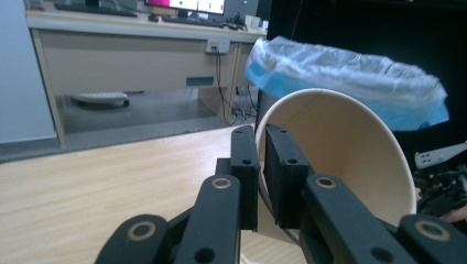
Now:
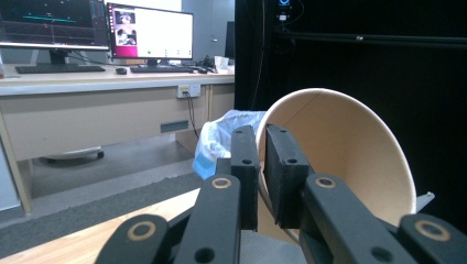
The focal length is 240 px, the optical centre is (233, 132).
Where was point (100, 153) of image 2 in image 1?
[126, 101]
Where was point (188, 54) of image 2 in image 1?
[220, 9]
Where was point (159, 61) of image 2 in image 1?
[189, 13]
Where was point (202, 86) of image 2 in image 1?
[231, 43]
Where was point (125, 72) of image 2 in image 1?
[157, 19]
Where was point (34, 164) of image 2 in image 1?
[67, 105]
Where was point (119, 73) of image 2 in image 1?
[151, 20]
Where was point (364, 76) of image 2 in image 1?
[405, 43]
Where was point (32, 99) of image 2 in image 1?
[70, 36]
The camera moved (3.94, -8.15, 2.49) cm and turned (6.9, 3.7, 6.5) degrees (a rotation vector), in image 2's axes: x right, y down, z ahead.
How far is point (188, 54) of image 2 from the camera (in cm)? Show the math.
Same point in image 1: (220, 9)
Lens distortion: small
Without the rotation = (220, 9) rotated by (-6.9, -3.7, -6.5) degrees = (194, 46)
Disparity in y = 46 − 54 = -8 px, too small to triangulate
Depth ≈ 196.9 cm
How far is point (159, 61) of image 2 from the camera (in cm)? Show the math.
Same point in image 1: (189, 13)
Lens distortion: small
Without the rotation = (189, 13) rotated by (-6.9, -3.7, -6.5) degrees = (164, 52)
Disparity in y = 52 − 61 = -9 px, too small to triangulate
Depth ≈ 193.4 cm
